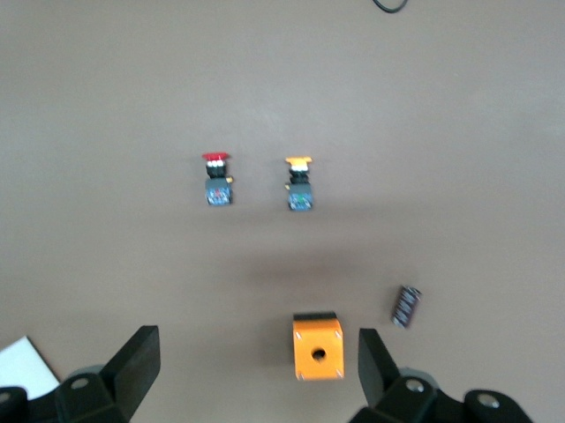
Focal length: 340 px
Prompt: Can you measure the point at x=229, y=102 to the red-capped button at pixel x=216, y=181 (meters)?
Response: 0.122

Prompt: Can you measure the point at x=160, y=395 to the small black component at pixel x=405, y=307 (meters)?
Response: 0.449

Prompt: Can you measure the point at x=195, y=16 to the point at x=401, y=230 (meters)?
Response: 0.453

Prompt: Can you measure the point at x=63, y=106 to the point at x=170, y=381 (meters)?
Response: 0.485

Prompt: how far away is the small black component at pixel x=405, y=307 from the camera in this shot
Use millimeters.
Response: 545

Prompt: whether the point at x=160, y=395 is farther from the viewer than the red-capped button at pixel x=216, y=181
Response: yes

